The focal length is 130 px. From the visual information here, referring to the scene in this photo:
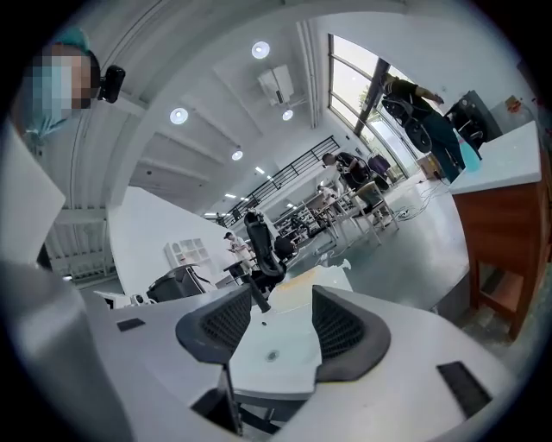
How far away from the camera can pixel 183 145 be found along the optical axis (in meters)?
4.33

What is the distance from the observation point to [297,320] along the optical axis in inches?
14.57

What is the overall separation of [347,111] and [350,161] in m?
4.41

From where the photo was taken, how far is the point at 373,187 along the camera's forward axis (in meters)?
1.39

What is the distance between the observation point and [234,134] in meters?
5.41

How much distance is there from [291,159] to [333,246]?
5469mm

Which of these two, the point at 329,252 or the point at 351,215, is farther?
the point at 329,252

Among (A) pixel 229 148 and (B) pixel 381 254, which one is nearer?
(B) pixel 381 254

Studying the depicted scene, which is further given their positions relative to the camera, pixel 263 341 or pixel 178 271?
pixel 178 271

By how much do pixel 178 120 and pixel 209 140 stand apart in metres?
2.39

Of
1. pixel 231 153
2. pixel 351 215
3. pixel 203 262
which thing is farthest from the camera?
pixel 231 153

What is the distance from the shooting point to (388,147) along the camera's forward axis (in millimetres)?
3256

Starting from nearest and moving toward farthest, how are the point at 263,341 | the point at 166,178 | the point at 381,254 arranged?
the point at 263,341 → the point at 381,254 → the point at 166,178

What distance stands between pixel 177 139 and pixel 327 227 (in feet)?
20.02

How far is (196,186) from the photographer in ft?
22.54

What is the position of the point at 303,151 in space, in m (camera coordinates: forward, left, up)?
(6.212, -1.302, 3.614)

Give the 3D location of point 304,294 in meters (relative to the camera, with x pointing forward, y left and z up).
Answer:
(0.411, -0.090, -0.255)

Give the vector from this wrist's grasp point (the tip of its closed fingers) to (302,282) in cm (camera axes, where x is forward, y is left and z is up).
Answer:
(32.9, -9.4, -16.7)

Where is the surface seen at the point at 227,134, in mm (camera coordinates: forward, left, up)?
(5054, 2304, 3954)

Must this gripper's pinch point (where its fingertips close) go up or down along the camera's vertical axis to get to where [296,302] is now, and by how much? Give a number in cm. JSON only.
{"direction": "down", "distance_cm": 23.5}

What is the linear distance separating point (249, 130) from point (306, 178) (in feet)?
12.21

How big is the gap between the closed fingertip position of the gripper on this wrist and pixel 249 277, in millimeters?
470

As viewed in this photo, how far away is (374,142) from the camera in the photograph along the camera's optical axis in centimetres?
369.8

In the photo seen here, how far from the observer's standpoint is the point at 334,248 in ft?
7.67

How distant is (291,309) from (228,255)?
427.1cm

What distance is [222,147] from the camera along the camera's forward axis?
5.72 m

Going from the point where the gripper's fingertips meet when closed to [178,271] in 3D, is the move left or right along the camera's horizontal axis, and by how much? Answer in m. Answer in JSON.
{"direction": "left", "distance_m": 1.250}
